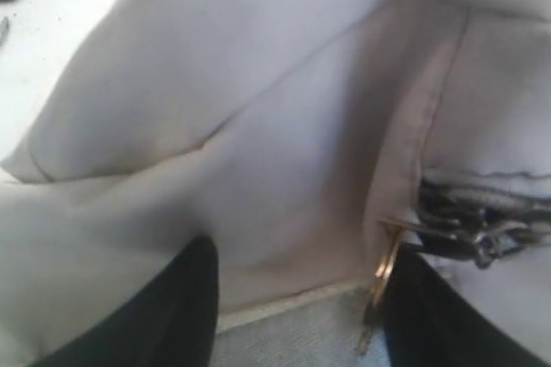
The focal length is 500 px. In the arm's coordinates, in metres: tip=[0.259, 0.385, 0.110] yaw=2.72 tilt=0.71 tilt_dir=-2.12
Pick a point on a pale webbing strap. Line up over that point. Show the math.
Pale webbing strap: pixel (286, 363)
Where the gripper would land: (303, 279)
Error right in the image ≈ -0.004 m
Error up in the image ≈ -0.018 m
Image right, in the arm's axes = (cos(yaw), sin(yaw)) = (cos(2.72), sin(2.72)) = (-0.912, 0.409)
Image up, in the arm's axes = (-sin(yaw), cos(yaw)) = (-0.409, -0.912)
Move = error right × image right + error up × image up = -0.004 × (-0.912, 0.409) + (-0.018) × (-0.409, -0.912) = (0.011, 0.015) m
Goal = tip + move = (0.259, 0.385) + (0.011, 0.015) = (0.270, 0.400) m
Length of the move = √(0.011² + 0.015²) = 0.019 m
Lined up before moving (within 0.02 m)? 0.019 < 0.02, so yes
